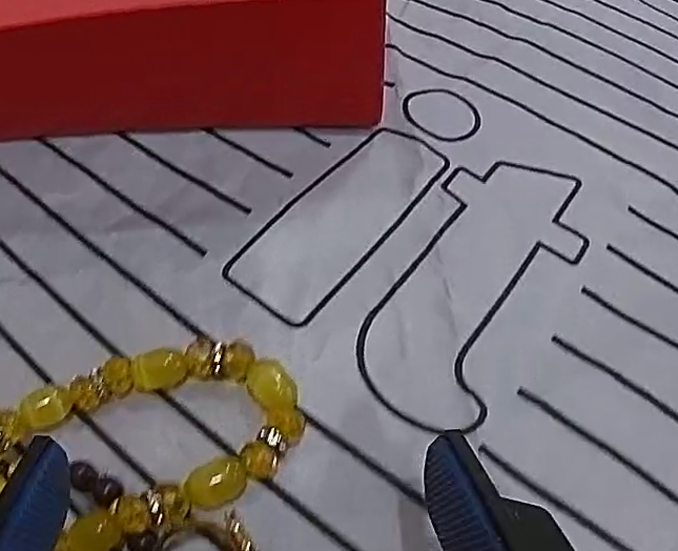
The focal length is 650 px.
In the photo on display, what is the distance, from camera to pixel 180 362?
15.9 cm

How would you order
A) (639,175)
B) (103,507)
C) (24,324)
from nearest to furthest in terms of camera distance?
(103,507), (24,324), (639,175)

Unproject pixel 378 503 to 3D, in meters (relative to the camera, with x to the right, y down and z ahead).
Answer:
(0.010, 0.052, 0.144)

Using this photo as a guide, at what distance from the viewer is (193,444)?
0.499 feet

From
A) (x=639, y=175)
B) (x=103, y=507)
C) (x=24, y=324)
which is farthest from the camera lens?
(x=639, y=175)

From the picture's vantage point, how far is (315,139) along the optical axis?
208mm

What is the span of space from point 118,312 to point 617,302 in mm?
139

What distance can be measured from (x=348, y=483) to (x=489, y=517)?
0.194 ft

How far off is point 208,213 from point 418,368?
0.253 ft

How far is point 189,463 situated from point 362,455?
1.63 inches

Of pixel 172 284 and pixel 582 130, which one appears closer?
pixel 172 284

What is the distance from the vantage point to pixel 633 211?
19.0cm

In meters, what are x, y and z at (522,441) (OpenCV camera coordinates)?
(0.046, 0.040, 0.151)

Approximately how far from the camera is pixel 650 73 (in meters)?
0.229

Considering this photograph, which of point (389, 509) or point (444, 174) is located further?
point (444, 174)

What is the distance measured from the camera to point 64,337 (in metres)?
0.168

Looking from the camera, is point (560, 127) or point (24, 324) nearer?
point (24, 324)

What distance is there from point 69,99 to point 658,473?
207mm

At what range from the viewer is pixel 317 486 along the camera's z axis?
146 millimetres

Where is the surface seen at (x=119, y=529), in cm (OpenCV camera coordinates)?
(-4.8, 5.8, 13.3)

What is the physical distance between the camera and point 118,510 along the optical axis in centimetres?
13.5

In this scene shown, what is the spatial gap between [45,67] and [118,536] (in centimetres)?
14.2

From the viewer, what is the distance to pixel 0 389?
158 millimetres
